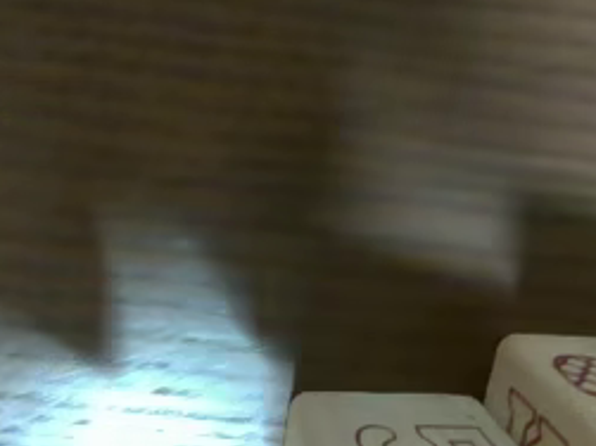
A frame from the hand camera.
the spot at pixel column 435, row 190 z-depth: 0.112 m.
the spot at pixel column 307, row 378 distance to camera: 0.116 m.
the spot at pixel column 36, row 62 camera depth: 0.097 m.
